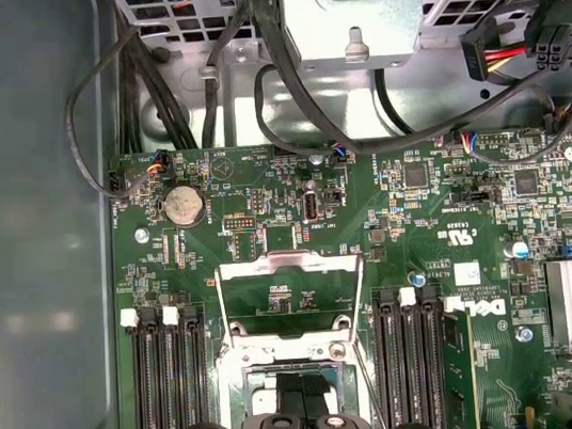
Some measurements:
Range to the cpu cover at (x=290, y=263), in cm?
22.1
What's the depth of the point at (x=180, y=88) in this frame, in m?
0.244
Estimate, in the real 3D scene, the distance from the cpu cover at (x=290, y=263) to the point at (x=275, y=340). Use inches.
1.6
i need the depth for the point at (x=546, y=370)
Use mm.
220
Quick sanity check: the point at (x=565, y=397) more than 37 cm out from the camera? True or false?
False.
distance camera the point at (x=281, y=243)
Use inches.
8.7
